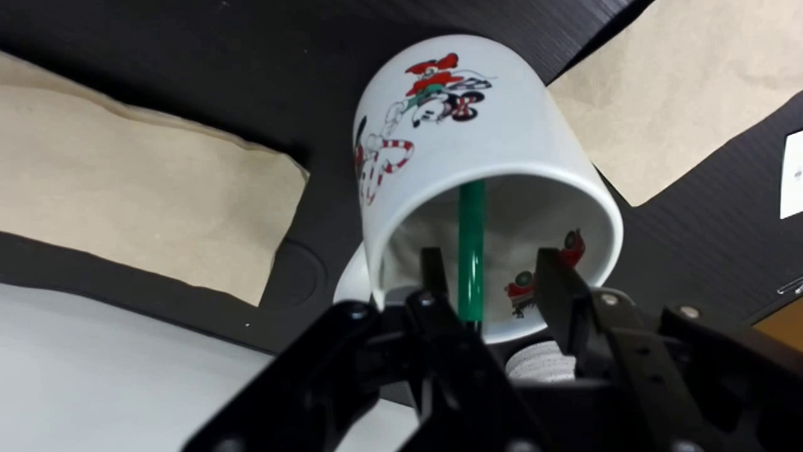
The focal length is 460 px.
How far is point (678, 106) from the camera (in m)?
0.24
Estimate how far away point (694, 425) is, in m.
0.07
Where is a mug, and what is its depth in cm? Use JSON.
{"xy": [461, 123], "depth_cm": 16.1}
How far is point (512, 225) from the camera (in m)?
0.23
